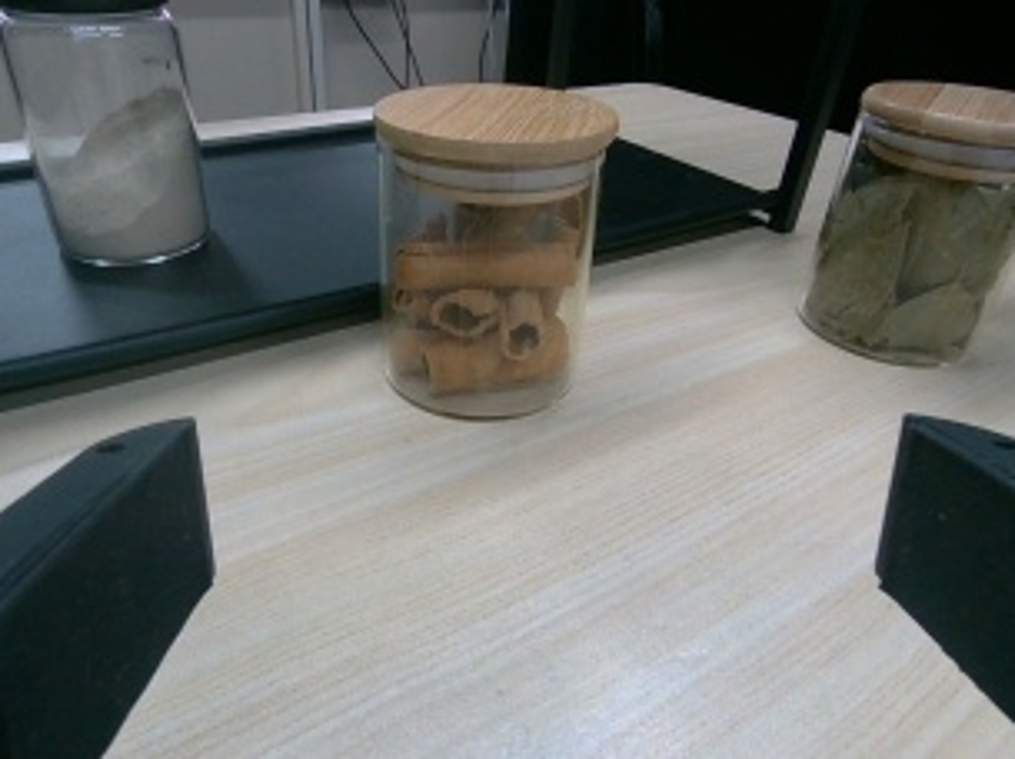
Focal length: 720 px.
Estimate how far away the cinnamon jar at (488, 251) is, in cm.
21.0
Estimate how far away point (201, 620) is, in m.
0.151
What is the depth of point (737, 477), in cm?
20.4
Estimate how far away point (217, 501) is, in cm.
18.2
